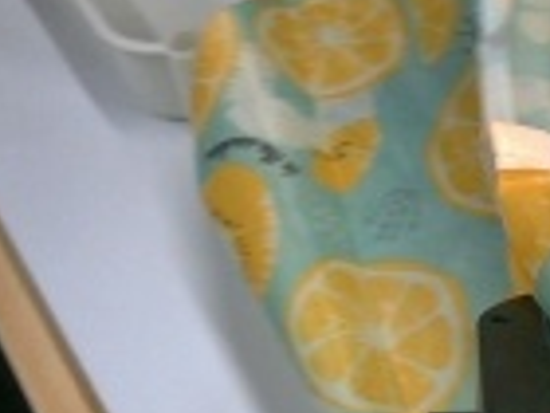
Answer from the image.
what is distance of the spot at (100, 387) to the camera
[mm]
276 mm

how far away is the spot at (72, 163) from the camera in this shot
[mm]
347 mm

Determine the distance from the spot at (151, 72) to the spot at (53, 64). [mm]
73 mm

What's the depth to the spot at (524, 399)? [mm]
81 mm

